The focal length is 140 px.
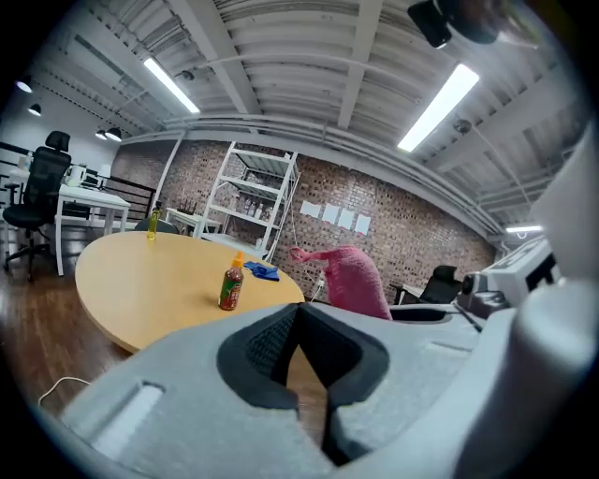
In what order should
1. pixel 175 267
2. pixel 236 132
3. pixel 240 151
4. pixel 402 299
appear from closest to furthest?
pixel 175 267, pixel 240 151, pixel 402 299, pixel 236 132

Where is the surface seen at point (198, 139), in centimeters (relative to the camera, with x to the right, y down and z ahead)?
(-223.0, -216.3, 241.0)

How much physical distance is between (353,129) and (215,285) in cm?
277.7

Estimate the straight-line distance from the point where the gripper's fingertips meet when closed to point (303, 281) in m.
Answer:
2.231

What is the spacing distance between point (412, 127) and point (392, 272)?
215.7cm

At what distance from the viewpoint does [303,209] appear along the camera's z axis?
7.358 feet

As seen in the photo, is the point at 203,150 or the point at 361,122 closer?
the point at 361,122

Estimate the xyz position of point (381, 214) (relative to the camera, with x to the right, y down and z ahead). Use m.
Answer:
(1.400, -0.364, 2.177)

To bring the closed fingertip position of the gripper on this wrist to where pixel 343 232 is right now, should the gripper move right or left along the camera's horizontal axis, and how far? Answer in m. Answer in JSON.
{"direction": "right", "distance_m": 0.721}

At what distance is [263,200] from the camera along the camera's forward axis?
2.287 metres

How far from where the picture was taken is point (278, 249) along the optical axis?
2262 millimetres

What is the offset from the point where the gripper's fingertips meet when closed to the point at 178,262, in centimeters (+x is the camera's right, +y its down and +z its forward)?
(-52.2, 5.9, 38.3)

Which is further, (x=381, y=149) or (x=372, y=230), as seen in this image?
(x=372, y=230)

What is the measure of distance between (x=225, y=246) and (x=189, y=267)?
550 millimetres

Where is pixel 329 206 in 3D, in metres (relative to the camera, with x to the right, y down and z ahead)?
(0.506, -0.483, 2.220)

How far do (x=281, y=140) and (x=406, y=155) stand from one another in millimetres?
2275

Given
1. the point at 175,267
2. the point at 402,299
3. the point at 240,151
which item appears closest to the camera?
the point at 175,267

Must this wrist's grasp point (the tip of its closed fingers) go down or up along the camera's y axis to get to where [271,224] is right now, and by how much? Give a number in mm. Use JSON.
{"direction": "up", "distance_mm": 197}

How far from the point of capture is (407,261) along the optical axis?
84.40 inches

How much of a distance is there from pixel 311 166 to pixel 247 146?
1319 millimetres

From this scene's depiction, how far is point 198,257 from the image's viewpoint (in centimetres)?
63.1

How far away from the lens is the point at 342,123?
1.637m

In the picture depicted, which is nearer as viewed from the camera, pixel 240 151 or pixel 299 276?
pixel 240 151

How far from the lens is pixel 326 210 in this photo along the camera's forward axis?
87.48 inches

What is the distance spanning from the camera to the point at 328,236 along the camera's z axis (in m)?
2.218

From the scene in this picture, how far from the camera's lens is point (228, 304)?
1.128 ft

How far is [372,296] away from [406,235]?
9.027 feet
